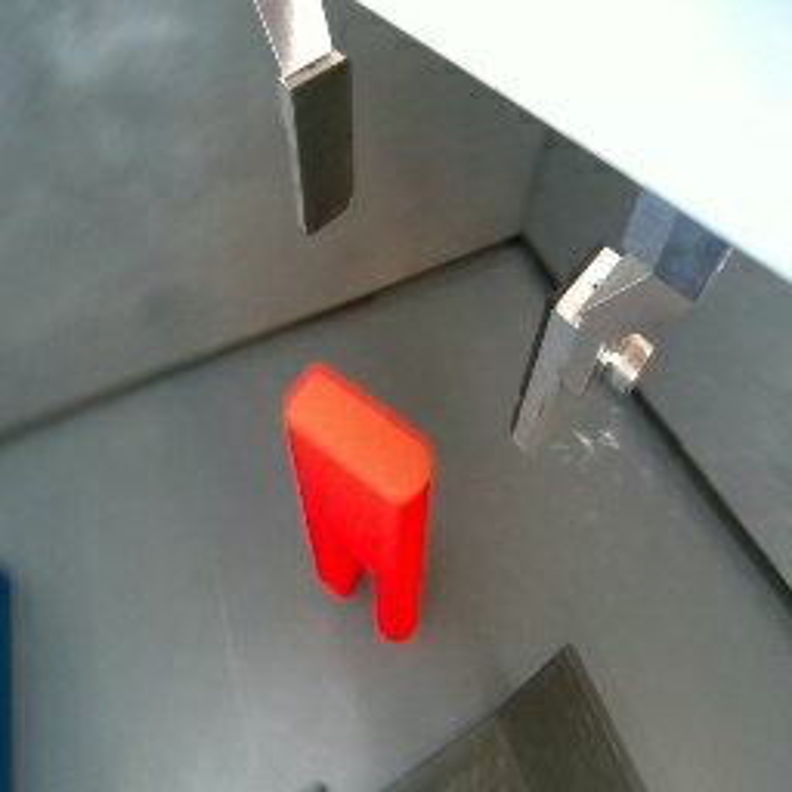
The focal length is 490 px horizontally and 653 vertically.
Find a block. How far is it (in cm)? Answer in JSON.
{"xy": [363, 477], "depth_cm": 15.1}
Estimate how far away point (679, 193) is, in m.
0.070
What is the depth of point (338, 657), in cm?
22.2
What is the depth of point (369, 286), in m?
0.328
